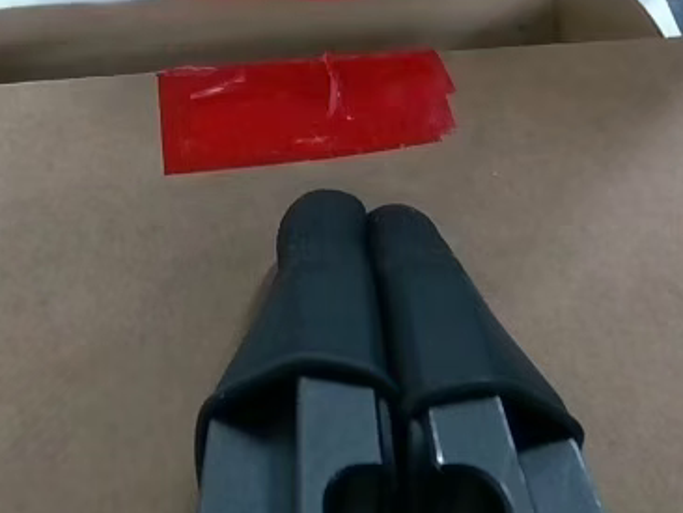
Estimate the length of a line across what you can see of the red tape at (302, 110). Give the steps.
Physical size ≈ 5.2 cm
Endpoints: (160, 122), (447, 99)
Size in the image = sqrt((447 - 160)^2 + (122 - 99)^2) = 288 px
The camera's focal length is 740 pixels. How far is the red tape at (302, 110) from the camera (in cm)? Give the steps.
Distance = focal length * physical size / size in the image = 740 * 5.2 / 288 = 13.4 cm
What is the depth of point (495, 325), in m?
0.070
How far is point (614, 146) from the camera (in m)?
0.129
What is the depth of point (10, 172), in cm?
12.0
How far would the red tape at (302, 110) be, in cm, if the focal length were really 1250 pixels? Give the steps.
Distance = focal length * physical size / size in the image = 1250 * 5.2 / 288 = 22.6 cm
